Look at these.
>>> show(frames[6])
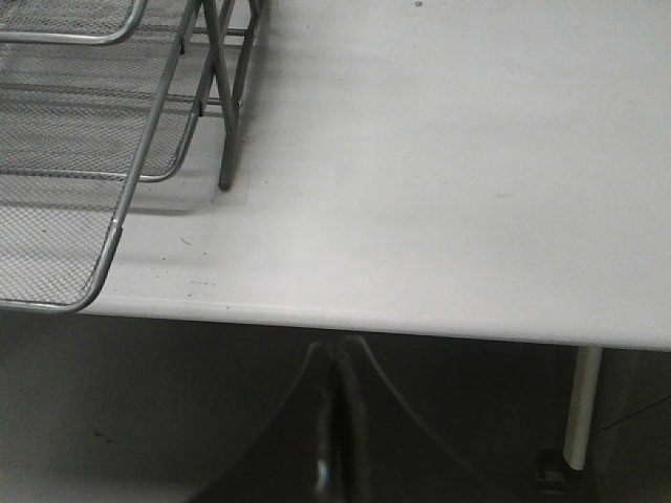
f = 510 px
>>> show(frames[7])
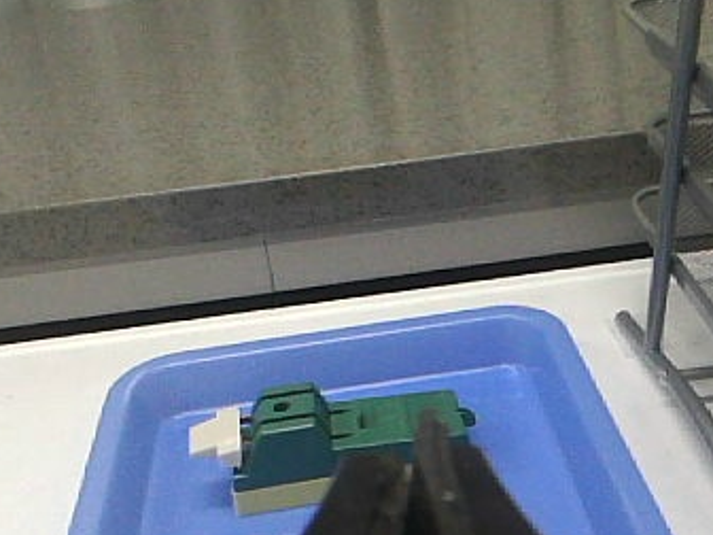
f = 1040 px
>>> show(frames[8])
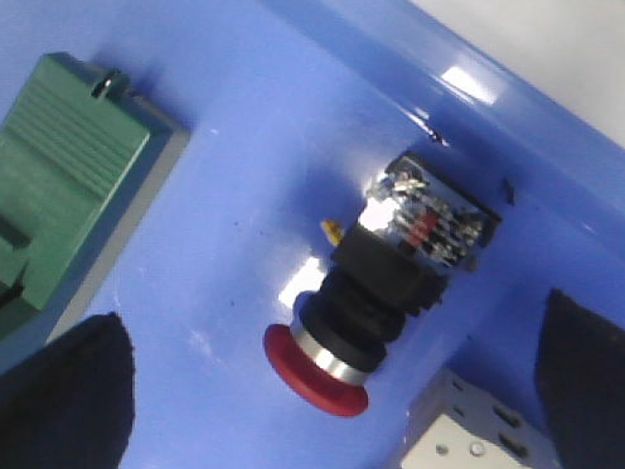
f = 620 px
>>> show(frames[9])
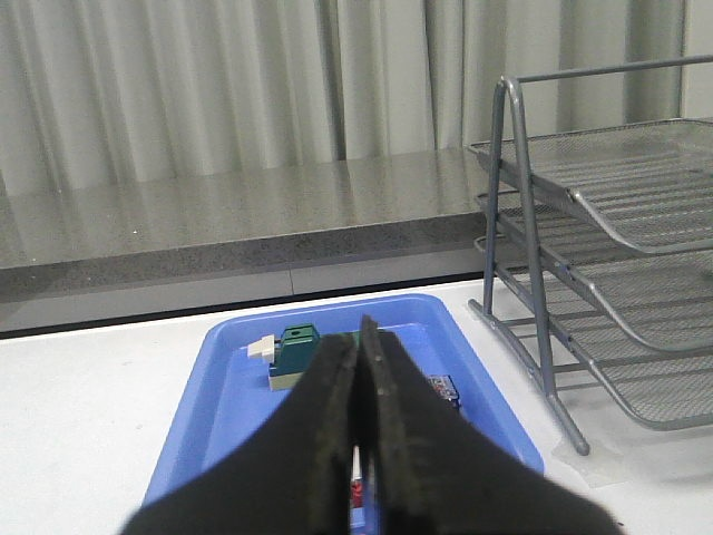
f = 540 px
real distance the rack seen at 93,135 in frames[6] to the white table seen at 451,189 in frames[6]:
322 mm
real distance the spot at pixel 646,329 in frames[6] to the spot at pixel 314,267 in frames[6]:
252 mm
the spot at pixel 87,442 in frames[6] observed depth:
997 mm
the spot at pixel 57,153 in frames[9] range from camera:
1251 mm
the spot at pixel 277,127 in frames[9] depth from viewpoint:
1289 mm
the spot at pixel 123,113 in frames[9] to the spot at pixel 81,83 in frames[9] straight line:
104 mm
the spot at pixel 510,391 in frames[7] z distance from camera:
592 mm
